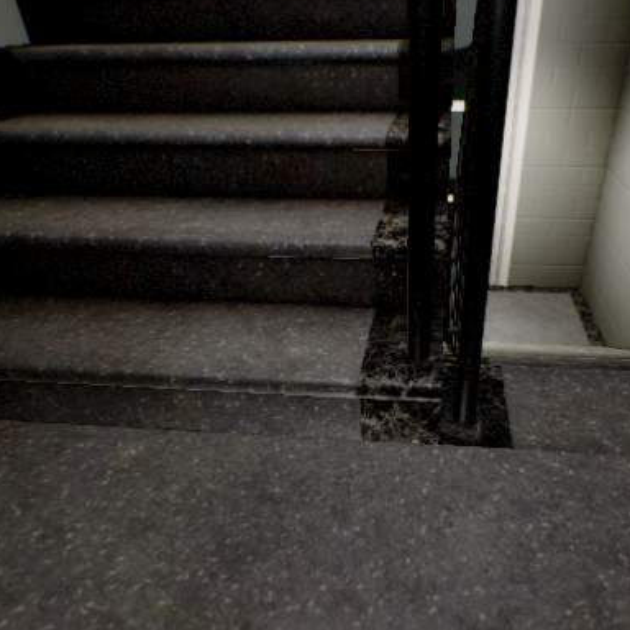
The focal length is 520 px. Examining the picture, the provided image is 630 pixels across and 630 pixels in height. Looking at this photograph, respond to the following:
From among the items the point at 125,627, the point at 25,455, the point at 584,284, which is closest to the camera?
the point at 125,627

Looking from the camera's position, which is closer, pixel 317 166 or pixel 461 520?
pixel 461 520

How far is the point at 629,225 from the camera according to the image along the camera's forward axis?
405 cm

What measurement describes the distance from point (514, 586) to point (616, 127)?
496 centimetres

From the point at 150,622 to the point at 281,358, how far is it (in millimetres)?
535

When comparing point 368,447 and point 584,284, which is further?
point 584,284

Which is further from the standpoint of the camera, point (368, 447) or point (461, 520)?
point (368, 447)

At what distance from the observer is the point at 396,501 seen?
974 mm

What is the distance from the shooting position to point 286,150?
4.88 ft

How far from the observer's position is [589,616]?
2.38ft

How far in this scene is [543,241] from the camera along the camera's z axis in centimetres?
527

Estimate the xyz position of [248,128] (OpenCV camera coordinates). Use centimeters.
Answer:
(-17, -49, 151)

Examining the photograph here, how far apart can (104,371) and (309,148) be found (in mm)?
755

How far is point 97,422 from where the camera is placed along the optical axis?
1279 mm

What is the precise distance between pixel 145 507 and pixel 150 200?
90cm

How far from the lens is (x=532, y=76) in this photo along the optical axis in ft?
15.1

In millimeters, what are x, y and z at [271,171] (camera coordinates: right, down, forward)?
(-108, -386, 1524)

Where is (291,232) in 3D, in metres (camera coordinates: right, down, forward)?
(-0.05, -0.19, 1.30)

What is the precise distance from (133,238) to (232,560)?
0.80 metres

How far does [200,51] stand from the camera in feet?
5.54

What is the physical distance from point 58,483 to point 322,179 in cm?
98

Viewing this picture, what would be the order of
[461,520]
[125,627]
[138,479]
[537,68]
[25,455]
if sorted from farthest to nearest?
1. [537,68]
2. [25,455]
3. [138,479]
4. [461,520]
5. [125,627]

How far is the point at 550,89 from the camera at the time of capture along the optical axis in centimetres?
464
